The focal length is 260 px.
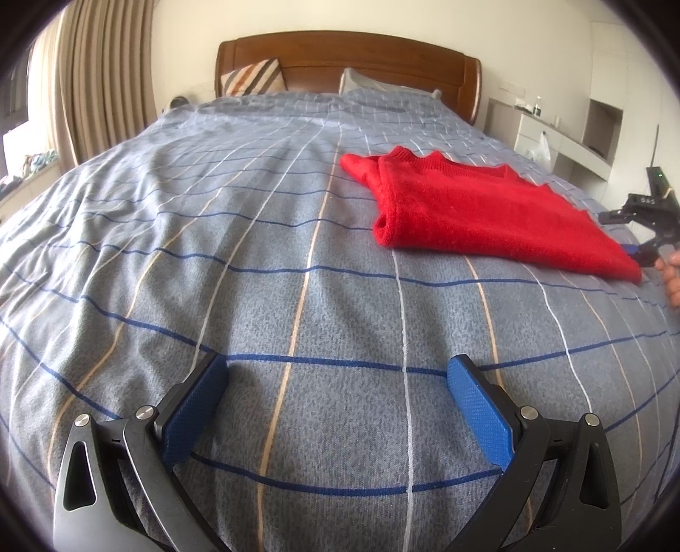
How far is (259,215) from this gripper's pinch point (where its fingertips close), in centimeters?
11.0

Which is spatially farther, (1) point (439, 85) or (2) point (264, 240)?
(1) point (439, 85)

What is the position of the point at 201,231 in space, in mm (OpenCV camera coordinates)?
(-91, -33, 157)

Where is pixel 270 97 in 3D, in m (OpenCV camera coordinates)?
(-0.311, -0.863, 0.978)

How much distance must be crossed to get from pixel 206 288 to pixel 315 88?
1.70 metres

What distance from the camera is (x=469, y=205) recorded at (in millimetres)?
184

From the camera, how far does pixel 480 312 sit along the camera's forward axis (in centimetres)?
11.6

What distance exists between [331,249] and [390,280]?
3.9cm

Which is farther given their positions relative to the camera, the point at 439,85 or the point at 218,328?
the point at 439,85

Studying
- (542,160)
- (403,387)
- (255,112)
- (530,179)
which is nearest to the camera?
(403,387)

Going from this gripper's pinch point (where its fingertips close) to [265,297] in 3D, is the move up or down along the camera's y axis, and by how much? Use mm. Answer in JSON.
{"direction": "up", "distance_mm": 27}

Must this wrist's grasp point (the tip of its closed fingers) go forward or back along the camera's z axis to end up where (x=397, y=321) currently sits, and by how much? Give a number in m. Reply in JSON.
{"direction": "back", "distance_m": 0.020}

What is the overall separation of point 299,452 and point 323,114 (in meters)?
1.02

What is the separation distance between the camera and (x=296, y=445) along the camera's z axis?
7.0 cm

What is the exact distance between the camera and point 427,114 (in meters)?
1.02

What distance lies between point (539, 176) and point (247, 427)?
0.69m

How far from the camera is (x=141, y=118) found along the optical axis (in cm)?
134.7

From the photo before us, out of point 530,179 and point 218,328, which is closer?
point 218,328

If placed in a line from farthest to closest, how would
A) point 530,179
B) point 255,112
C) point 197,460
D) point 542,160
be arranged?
point 542,160, point 255,112, point 530,179, point 197,460

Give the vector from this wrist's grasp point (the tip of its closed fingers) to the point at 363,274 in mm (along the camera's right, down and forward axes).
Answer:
(14, -38, 1)

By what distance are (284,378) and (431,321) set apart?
0.07 metres

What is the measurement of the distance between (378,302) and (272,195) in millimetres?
140

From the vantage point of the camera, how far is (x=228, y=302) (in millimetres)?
112

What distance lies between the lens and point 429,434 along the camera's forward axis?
7.3cm

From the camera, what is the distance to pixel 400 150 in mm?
298

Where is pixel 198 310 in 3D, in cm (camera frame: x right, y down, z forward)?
(-6.1, 1.3, 10.5)

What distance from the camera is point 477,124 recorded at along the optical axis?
4.930 ft
